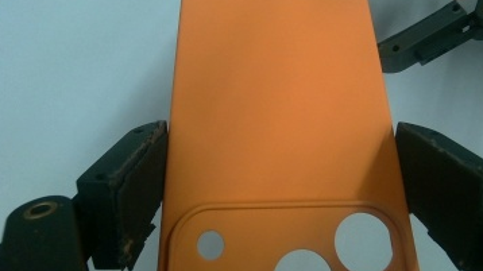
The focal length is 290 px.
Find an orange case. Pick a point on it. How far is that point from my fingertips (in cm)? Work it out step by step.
Where the fingertips would meet: at (280, 139), depth ≈ 11.4 cm
Orange case: at (283, 157), depth ≈ 8.2 cm
Ahead = object depth - fingertip depth = 8.2 - 11.4 = -3.2 cm
Right of the fingertips ≈ -0.2 cm
Down from the fingertips ≈ 0.3 cm
Straight-line distance = √(ahead² + right² + down²) = √((-3.2)² + (-0.2)² + 0.3²) = 3.2 cm
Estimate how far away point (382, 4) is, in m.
0.256
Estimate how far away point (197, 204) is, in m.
0.077
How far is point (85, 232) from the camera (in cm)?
6.2
